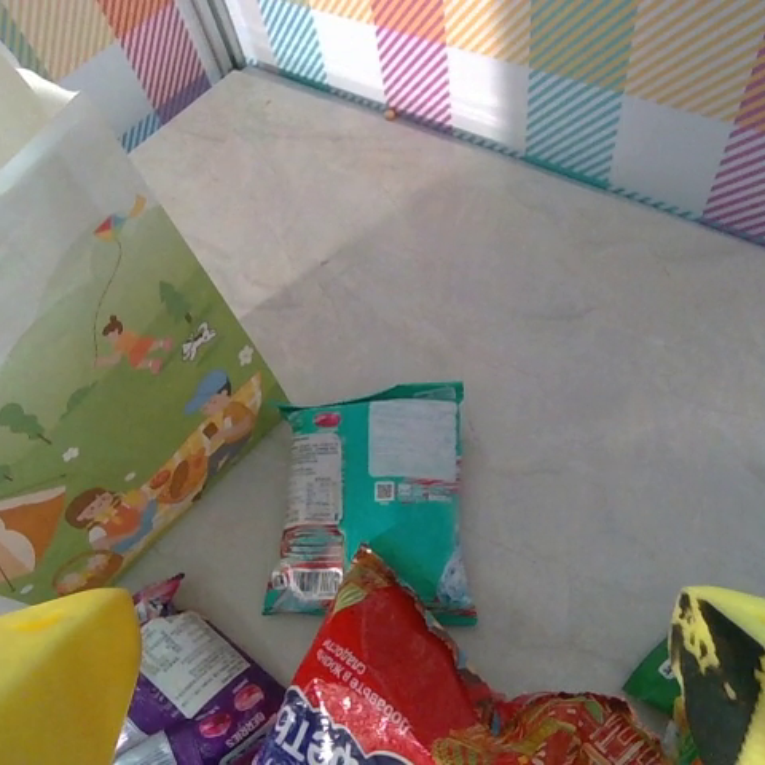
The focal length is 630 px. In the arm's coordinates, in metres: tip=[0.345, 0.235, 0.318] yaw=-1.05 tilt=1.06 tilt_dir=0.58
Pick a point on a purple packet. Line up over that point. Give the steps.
Purple packet: at (204, 700)
Spot straight below the gripper: (461, 741)
Gap right in the image ≈ -0.141 m
Gap up in the image ≈ 0.027 m
Image right, in the arm's axes = (cos(yaw), sin(yaw)) = (cos(-1.05), sin(-1.05)) = (0.498, -0.867)
Image up, in the arm's axes = (-sin(yaw), cos(yaw)) = (0.867, 0.498)
Move = gap right × image right + gap up × image up = -0.141 × (0.498, -0.867) + 0.027 × (0.867, 0.498) = (-0.047, 0.136) m
New position = tip + move = (0.345, 0.235) + (-0.047, 0.136) = (0.298, 0.371) m
Length of the move = √((-0.047)² + 0.136²) = 0.144 m
Lined up before moving (within 0.02 m)? 0.144 ≥ 0.02, so no
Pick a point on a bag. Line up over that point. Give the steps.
Bag: at (80, 383)
Spot straight below the gripper: (461, 741)
Gap right in the image ≈ -0.172 m
Gap up in the image ≈ 0.148 m
Image right, in the arm's axes = (cos(yaw), sin(yaw)) = (cos(-1.05), sin(-1.05)) = (0.498, -0.867)
Image up, in the arm's axes = (-sin(yaw), cos(yaw)) = (0.867, 0.498)
Move = gap right × image right + gap up × image up = -0.172 × (0.498, -0.867) + 0.148 × (0.867, 0.498) = (0.043, 0.223) m
New position = tip + move = (0.345, 0.235) + (0.043, 0.223) = (0.388, 0.458) m
Length of the move = √(0.043² + 0.223²) = 0.227 m
Lined up before moving (within 0.02 m)? 0.227 ≥ 0.02, so no
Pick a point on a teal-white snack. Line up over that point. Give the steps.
Teal-white snack: at (375, 458)
Spot straight below the gripper: (461, 741)
Gap right in the image ≈ -0.047 m
Gap up in the image ≈ 0.163 m
Image right, in the arm's axes = (cos(yaw), sin(yaw)) = (cos(-1.05), sin(-1.05)) = (0.498, -0.867)
Image up, in the arm's axes = (-sin(yaw), cos(yaw)) = (0.867, 0.498)
Move = gap right × image right + gap up × image up = -0.047 × (0.498, -0.867) + 0.163 × (0.867, 0.498) = (0.118, 0.122) m
New position = tip + move = (0.345, 0.235) + (0.118, 0.122) = (0.463, 0.357) m
Length of the move = √(0.118² + 0.122²) = 0.170 m
Lined up before moving (within 0.02 m)? 0.170 ≥ 0.02, so no
